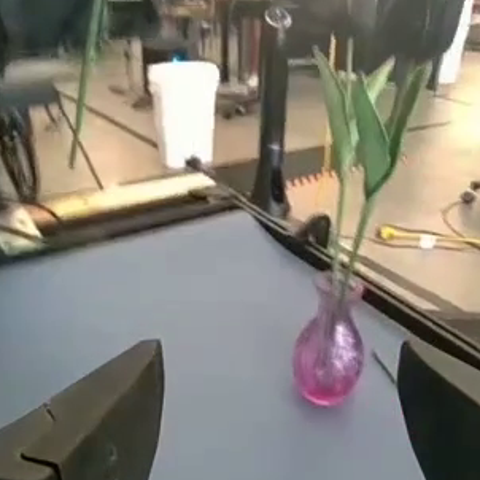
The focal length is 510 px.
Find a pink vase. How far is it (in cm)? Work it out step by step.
Location: (329, 344)
Endpoints: (302, 331), (363, 351)
Span in pixels = sqrt((363 - 302)^2 + (351 - 331)^2) = 64 px
Real span ≈ 5.2 cm
Distance = focal length * real span / span in pixels = 510 * 5.2 / 64 = 41.4 cm
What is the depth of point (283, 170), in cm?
285.0
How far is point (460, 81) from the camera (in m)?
5.060
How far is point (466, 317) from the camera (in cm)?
102.6
